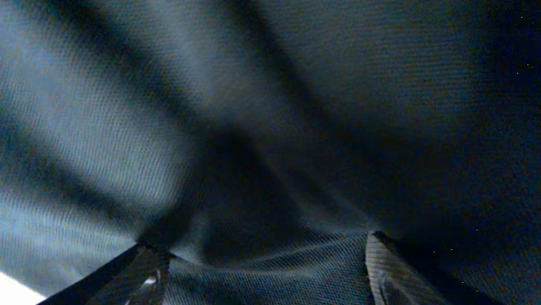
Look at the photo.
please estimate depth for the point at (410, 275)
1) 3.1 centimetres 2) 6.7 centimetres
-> 2
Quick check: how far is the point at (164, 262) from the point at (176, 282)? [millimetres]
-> 13 millimetres
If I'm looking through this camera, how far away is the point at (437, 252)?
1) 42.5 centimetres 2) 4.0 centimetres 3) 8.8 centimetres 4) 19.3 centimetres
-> 3
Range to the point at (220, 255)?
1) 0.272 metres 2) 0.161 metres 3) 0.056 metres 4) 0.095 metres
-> 4
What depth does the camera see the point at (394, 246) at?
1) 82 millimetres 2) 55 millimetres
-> 1
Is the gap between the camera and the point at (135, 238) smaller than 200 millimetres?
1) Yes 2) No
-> 1
